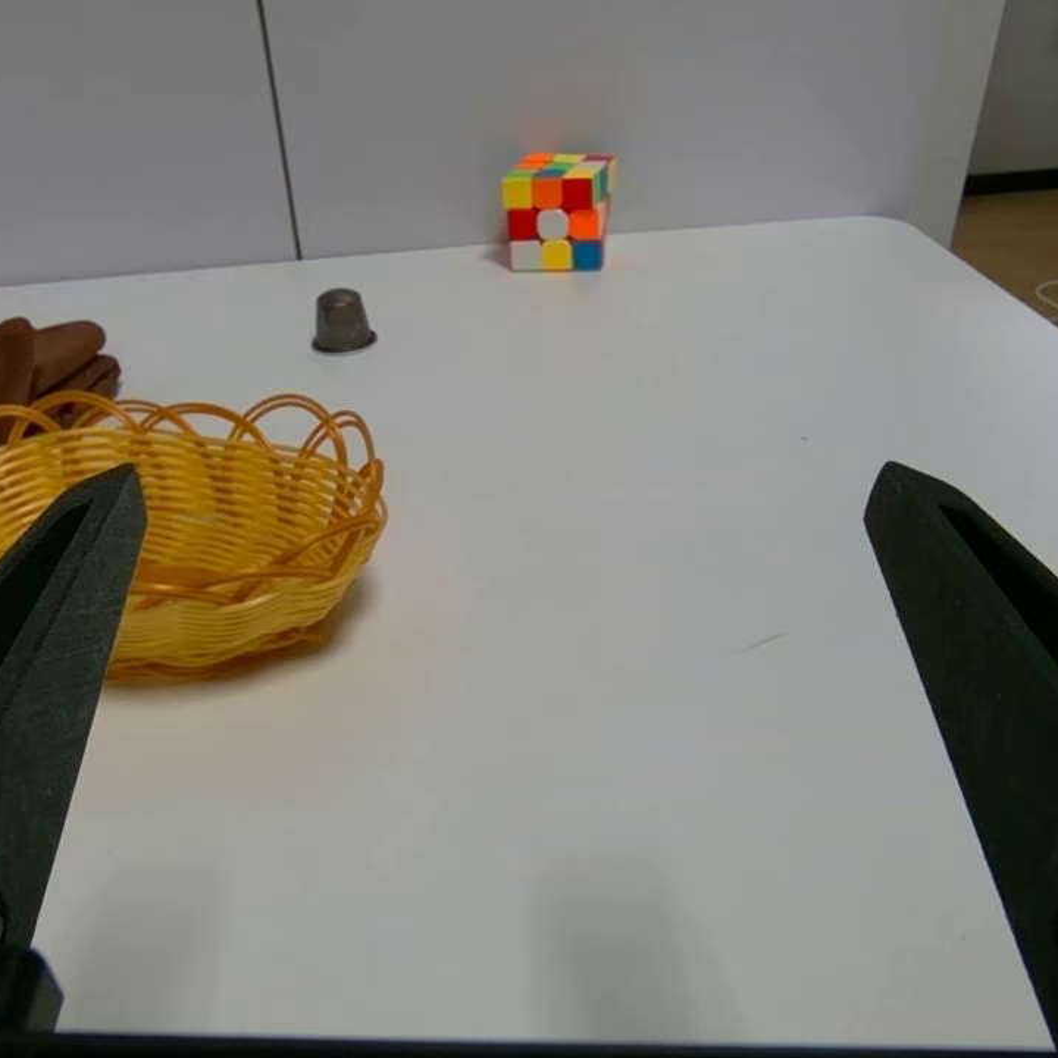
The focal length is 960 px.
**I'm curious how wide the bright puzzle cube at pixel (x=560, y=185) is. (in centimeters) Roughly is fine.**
approx. 6 cm

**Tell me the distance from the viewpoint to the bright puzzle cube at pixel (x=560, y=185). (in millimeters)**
approx. 557 mm

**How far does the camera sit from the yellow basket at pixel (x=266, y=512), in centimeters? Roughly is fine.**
approx. 34 cm

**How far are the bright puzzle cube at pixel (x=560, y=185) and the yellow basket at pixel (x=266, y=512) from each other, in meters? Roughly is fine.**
approx. 0.32 m

